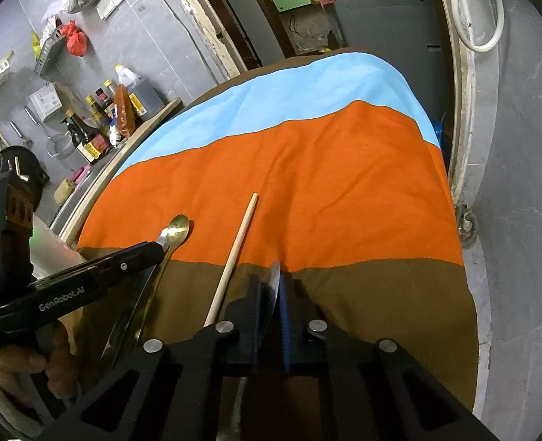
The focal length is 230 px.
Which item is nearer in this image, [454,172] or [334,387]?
[334,387]

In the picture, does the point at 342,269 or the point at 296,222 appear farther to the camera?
the point at 296,222

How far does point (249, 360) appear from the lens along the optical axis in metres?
0.066

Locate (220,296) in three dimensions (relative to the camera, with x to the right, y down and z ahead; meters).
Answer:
(-0.029, 0.043, 0.125)

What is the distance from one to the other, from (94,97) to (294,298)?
1156 mm

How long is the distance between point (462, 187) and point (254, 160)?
93.0cm

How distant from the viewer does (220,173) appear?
21.7 centimetres

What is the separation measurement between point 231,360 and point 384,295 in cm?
7.7

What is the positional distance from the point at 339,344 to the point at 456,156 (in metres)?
0.922

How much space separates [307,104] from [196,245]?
182mm

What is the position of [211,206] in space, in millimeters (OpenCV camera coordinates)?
(-51, -12, 192)

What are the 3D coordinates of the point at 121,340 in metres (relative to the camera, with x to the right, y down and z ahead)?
(-0.113, 0.092, 0.131)

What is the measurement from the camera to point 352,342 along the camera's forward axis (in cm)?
6.9

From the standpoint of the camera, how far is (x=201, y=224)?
0.182 metres

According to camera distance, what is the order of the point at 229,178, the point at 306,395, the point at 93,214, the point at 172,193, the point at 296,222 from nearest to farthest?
the point at 306,395 → the point at 296,222 → the point at 229,178 → the point at 172,193 → the point at 93,214

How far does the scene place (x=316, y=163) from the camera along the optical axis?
173 mm

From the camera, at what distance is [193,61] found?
578mm

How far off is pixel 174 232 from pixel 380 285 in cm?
15.2

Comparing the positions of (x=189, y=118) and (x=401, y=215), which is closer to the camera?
(x=401, y=215)

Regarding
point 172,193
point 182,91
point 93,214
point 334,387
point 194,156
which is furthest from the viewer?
point 182,91

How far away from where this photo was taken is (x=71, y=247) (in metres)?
0.381

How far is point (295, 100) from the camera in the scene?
24.0cm

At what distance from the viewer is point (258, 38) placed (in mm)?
1399
